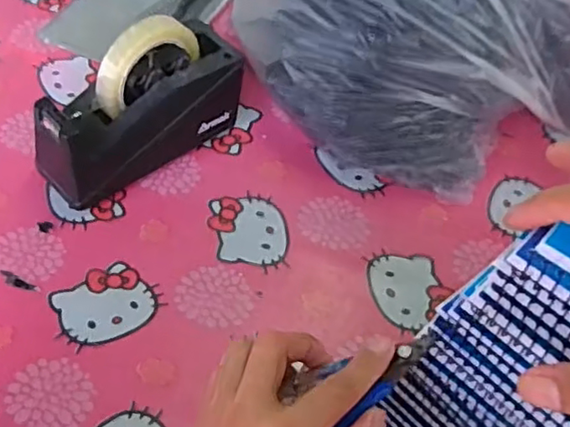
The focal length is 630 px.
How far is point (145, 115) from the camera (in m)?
0.562
